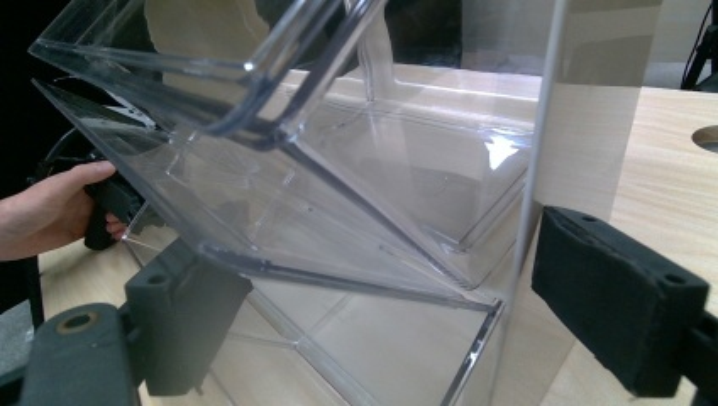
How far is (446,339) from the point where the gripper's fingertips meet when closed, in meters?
0.16

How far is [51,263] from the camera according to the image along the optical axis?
0.42 metres

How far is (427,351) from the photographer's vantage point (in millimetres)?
235

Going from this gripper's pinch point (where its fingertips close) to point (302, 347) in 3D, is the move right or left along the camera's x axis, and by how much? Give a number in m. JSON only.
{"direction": "left", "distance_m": 0.048}

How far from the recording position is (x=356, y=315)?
267mm

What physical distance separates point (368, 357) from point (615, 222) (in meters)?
0.21

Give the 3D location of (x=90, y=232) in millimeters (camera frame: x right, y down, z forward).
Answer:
(-291, 33, 397)

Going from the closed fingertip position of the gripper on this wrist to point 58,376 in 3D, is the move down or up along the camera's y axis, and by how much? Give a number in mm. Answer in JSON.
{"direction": "down", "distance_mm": 17}

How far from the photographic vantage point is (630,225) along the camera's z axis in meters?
0.27

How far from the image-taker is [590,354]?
208 millimetres

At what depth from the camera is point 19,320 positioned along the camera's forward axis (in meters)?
1.36

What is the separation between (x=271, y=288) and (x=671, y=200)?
1.058 feet

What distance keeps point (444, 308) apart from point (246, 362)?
14.4cm

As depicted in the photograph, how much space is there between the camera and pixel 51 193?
1.111ft

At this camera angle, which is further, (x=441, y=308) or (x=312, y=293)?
(x=312, y=293)

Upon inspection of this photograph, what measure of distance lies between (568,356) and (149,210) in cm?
35.8

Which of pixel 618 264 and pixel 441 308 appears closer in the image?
pixel 618 264

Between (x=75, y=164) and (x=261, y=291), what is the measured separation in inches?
9.11

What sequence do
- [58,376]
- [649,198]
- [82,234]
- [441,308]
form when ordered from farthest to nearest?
[82,234] → [649,198] → [441,308] → [58,376]

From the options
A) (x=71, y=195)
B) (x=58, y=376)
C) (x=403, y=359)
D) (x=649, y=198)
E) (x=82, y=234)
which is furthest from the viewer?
(x=82, y=234)

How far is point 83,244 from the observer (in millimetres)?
405

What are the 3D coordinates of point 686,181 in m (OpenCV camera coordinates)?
(0.263, -0.017, 0.293)

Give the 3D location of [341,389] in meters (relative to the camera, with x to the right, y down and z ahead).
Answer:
(-0.011, 0.116, 0.227)

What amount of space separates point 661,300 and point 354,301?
8.99 inches

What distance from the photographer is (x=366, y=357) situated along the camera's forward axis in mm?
240

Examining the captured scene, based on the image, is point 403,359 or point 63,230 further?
point 63,230

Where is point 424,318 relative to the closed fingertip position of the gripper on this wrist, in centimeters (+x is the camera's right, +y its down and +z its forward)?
(3.6, 7.4, 14.0)
